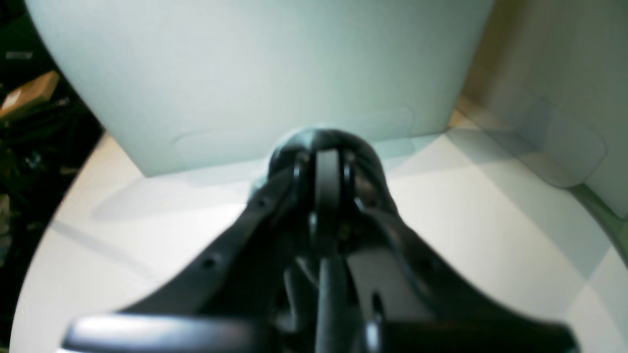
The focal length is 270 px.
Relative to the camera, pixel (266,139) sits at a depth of 59.6 cm.
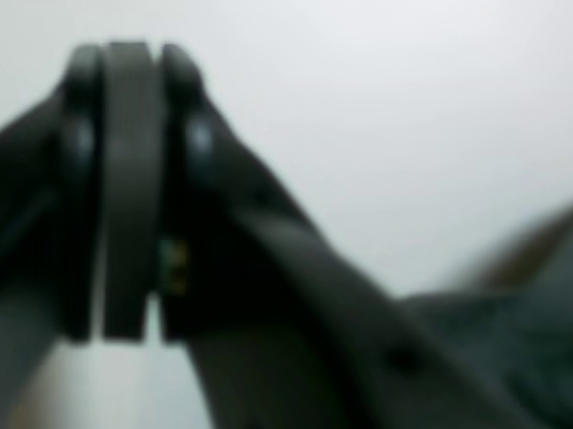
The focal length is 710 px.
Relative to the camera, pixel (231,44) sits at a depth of 16.2 cm.
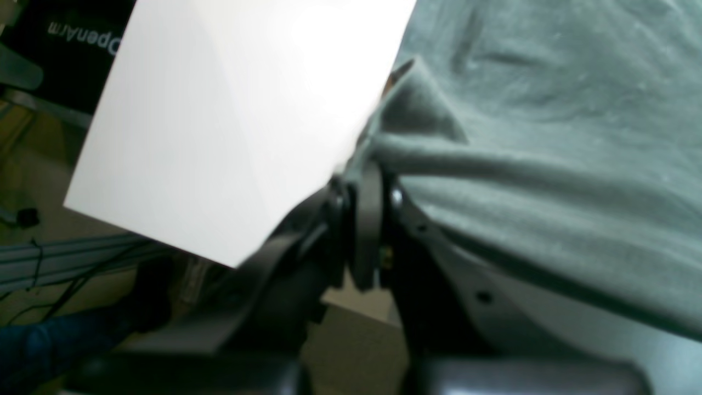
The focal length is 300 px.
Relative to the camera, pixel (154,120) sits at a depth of 21.1 cm.
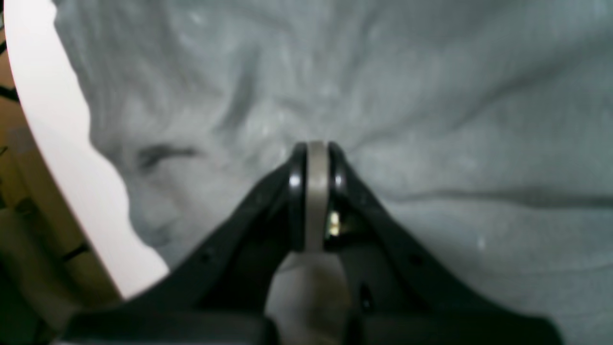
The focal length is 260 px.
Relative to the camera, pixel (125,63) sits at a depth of 13.8 cm.
